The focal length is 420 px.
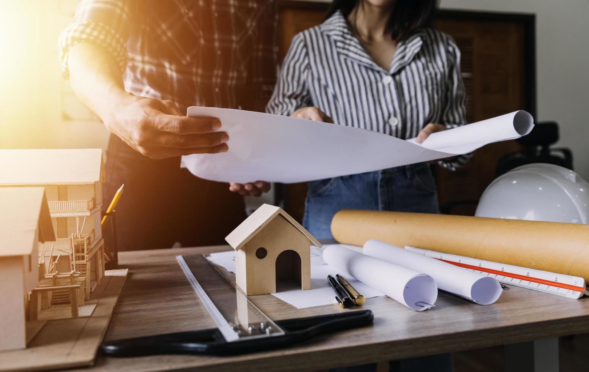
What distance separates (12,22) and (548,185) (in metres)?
2.97

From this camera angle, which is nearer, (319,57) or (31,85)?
(319,57)

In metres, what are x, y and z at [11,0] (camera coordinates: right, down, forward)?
(-1.71, -1.12, 2.54)

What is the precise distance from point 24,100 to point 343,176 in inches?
91.6

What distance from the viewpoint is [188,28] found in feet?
3.99

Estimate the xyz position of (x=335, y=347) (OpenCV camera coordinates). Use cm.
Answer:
(4, 15, 40)

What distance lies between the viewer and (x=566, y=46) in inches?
143

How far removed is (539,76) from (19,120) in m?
3.95

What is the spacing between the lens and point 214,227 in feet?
4.44

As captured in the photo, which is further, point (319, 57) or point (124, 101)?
point (319, 57)

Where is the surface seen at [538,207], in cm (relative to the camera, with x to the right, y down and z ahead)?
(43, 4, 74)

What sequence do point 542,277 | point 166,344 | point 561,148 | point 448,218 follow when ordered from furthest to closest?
point 561,148 → point 448,218 → point 542,277 → point 166,344

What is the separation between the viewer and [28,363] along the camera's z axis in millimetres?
371

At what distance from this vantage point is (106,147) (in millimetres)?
2795

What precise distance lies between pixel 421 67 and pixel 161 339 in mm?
1031

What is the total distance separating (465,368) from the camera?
2.07 meters

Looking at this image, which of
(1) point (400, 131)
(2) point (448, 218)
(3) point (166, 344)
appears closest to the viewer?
(3) point (166, 344)

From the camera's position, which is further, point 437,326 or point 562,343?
point 562,343

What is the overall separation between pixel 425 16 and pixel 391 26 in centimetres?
10

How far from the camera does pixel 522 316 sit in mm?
479

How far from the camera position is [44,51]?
258 cm

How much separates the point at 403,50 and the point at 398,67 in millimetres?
59

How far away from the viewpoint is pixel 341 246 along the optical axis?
77 centimetres
